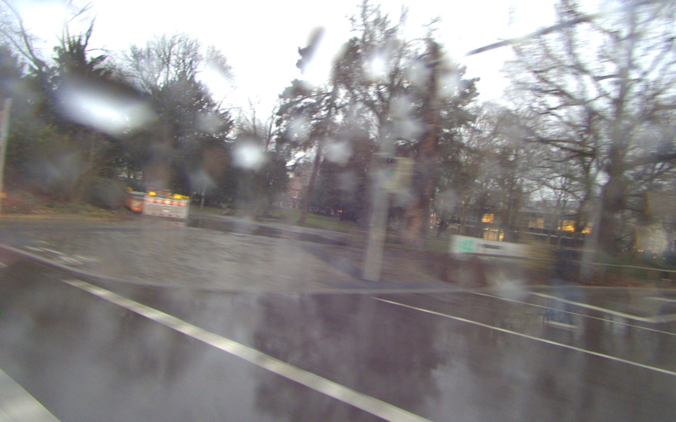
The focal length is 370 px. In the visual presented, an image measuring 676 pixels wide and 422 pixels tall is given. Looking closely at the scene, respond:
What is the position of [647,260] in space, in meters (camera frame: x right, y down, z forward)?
(20.71, 3.16, 24.13)

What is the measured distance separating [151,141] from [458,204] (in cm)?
4550

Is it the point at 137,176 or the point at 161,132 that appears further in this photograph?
the point at 161,132

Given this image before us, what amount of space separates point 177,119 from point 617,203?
149 feet

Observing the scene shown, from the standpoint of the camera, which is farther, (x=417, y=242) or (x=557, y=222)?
(x=557, y=222)

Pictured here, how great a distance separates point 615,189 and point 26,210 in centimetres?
2943

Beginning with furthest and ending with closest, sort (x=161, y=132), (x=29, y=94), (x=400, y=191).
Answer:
(x=161, y=132) → (x=29, y=94) → (x=400, y=191)

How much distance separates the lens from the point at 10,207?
12.8m

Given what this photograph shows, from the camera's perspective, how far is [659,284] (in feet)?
59.1

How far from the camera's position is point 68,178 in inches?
674

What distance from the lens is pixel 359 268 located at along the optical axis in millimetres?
11077

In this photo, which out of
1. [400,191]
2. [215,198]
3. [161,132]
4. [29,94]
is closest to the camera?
[400,191]

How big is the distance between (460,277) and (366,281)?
4193mm

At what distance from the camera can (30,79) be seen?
63.8 ft

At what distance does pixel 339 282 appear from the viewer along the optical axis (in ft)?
28.1

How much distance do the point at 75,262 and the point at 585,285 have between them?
638 inches

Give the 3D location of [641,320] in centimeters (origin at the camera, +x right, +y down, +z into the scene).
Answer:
(728, 254, 863)

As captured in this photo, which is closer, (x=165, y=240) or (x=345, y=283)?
(x=345, y=283)

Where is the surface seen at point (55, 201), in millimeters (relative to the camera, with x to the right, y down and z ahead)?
(-12197, -387, 15922)

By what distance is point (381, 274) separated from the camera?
10734 mm

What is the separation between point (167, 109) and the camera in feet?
128

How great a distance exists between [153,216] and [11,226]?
27.8 feet

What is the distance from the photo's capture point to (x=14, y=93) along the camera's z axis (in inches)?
767
